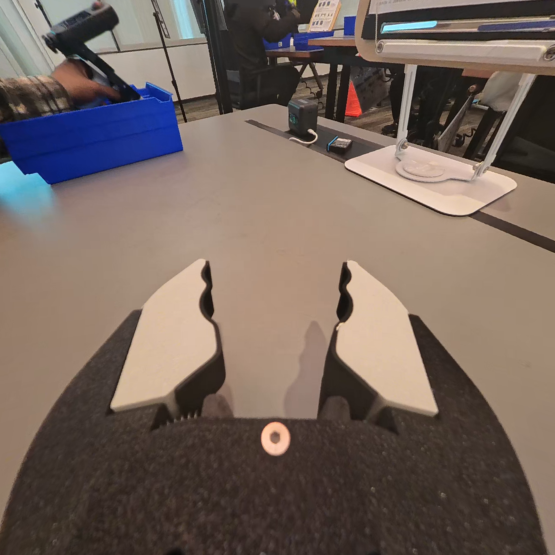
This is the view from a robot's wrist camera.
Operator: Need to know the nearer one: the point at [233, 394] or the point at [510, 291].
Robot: The point at [233, 394].
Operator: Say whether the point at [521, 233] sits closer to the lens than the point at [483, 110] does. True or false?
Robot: true
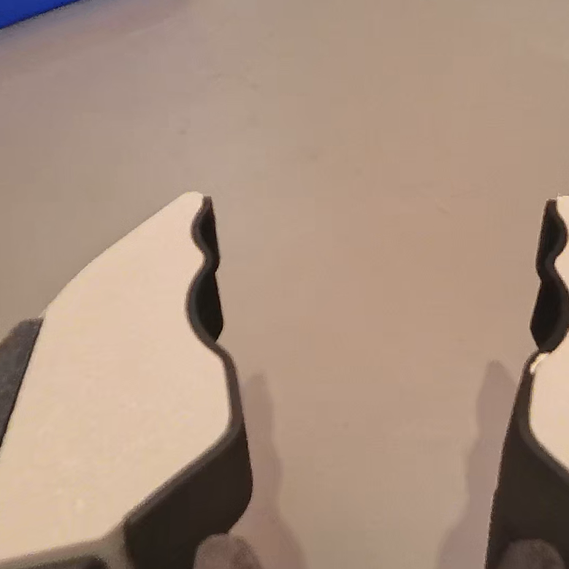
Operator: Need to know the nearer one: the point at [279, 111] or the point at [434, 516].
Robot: The point at [434, 516].
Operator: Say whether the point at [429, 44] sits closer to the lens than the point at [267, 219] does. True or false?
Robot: false
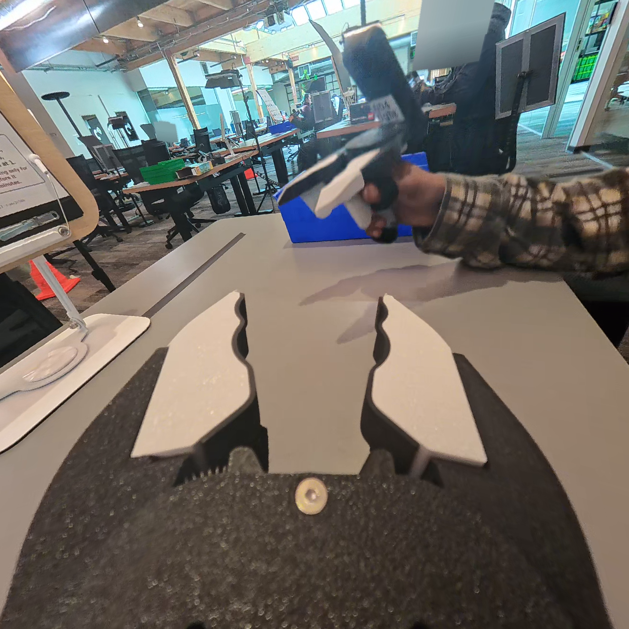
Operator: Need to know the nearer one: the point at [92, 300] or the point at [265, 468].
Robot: The point at [265, 468].
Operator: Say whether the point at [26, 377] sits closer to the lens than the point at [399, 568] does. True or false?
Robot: false
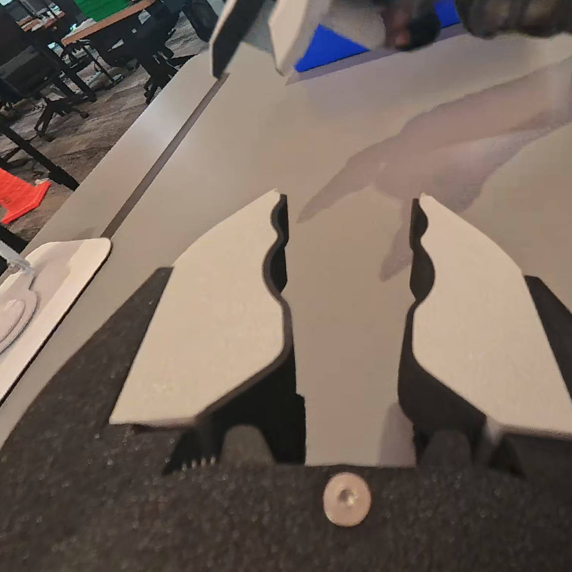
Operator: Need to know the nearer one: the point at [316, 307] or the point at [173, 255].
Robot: The point at [316, 307].
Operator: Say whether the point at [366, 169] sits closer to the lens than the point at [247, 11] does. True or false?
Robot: false
